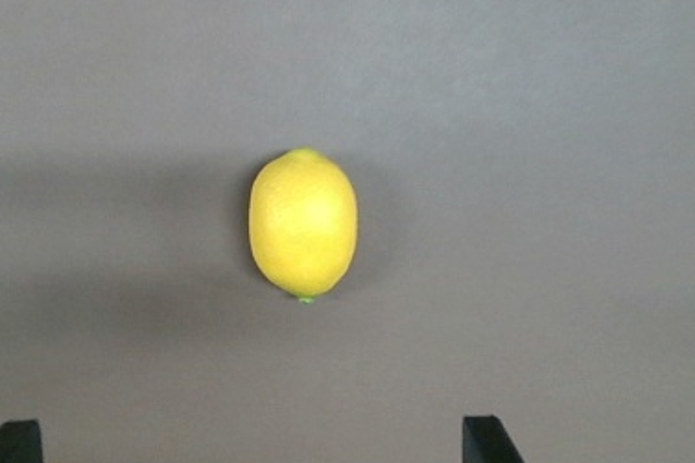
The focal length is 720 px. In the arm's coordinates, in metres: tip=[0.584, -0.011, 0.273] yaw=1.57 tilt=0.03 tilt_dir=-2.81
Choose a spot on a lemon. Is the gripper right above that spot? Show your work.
Lemon: pixel (303, 211)
Spot straight below the gripper: (281, 245)
Error right in the image ≈ 0.011 m
Error up in the image ≈ 0.019 m
Image right, in the arm's axes = (cos(yaw), sin(yaw)) = (cos(1.57), sin(1.57)) = (0.001, 1.000)
Image up, in the arm's axes = (-sin(yaw), cos(yaw)) = (-1.000, 0.001)
Move = error right * image right + error up * image up = 0.011 * (0.001, 1.000) + 0.019 * (-1.000, 0.001) = (-0.019, 0.011) m
Goal = tip + move = (0.584, -0.011) + (-0.019, 0.011) = (0.565, 0.000) m
Distance to move = sqrt((-0.019)^2 + 0.011^2) = 0.022 m
Lined up (within 0.02 m)? 0.022 >= 0.02, so no
